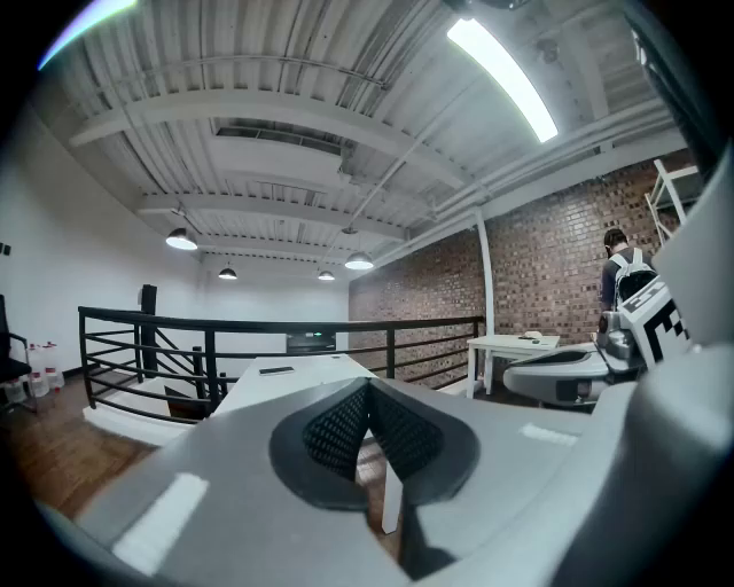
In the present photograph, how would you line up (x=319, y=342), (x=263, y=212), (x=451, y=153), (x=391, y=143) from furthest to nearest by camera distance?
1. (x=319, y=342)
2. (x=263, y=212)
3. (x=451, y=153)
4. (x=391, y=143)

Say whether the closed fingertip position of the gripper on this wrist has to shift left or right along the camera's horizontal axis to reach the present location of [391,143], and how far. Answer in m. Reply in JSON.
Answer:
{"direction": "right", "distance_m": 0.249}

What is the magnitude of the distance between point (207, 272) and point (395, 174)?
6.514m

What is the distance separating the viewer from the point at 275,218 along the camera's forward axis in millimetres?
2797

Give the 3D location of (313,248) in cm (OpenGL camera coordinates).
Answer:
(-155.2, 131.6, -490.7)

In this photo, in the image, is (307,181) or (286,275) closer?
(307,181)

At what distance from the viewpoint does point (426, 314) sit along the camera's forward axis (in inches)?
128.62

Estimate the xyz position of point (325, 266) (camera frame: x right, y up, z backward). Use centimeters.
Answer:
(-156.5, 99.6, -644.5)

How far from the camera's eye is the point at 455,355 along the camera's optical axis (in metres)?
2.594

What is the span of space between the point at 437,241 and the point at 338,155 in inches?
89.54

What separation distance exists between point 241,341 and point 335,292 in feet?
12.316

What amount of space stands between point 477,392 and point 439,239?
2586 mm

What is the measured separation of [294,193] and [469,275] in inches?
125.33

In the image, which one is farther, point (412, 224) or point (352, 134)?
point (412, 224)

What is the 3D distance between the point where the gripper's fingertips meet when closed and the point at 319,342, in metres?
7.069

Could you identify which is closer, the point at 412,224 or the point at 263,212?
the point at 263,212

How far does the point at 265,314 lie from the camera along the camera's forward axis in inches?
216.16

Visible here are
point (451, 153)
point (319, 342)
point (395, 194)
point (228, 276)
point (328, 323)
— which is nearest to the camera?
point (328, 323)

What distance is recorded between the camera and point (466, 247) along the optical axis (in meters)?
2.546

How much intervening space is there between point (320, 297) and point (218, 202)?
181.77 inches

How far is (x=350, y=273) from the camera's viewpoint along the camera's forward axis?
6.830 metres

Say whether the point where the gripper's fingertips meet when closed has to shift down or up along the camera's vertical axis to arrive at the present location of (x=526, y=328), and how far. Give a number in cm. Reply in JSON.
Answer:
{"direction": "down", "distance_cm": 39.0}

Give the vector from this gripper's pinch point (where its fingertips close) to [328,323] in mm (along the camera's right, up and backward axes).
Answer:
(-290, -181, -1158)

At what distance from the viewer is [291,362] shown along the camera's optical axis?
3.043 ft

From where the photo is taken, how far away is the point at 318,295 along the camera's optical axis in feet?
21.055

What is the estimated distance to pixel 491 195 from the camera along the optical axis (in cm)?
189.3

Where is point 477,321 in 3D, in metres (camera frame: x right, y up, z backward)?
(1.554, -0.405, -2.162)
